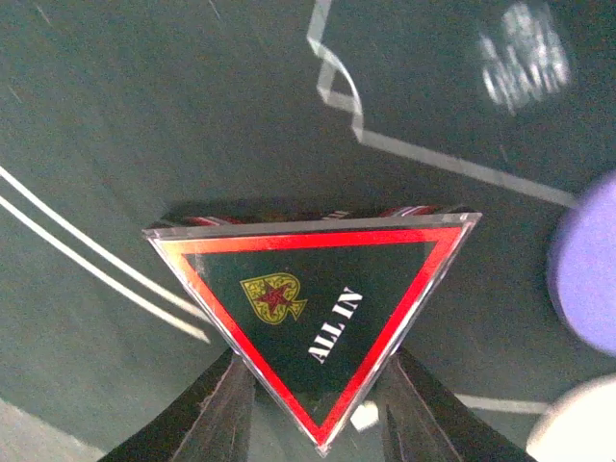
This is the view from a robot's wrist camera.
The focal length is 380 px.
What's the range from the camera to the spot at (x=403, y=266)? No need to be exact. 74 millimeters
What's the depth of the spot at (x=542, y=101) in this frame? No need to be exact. 79 millimeters
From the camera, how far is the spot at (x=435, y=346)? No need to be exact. 94 millimeters
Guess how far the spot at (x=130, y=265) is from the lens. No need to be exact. 88 millimeters
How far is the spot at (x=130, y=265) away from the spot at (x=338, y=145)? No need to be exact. 55 millimeters
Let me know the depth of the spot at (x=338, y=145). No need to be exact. 81 millimeters
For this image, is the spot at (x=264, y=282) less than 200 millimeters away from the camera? Yes
